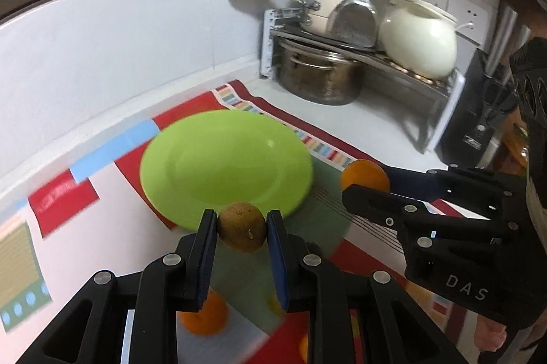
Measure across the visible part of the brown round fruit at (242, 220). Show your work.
Real span ≈ 2.6 cm
Edges: (242, 201), (242, 252)
Span in the image = 252 - 201 = 51 px
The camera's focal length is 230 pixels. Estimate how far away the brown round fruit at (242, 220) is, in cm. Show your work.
Depth = focal length * real span / span in the image = 230 * 2.6 / 51 = 11.7 cm
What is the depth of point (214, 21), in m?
0.365
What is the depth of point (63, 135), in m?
0.262
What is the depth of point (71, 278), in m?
0.175
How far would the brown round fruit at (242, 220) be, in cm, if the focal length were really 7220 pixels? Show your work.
Depth = focal length * real span / span in the image = 7220 * 2.6 / 51 = 368.1 cm
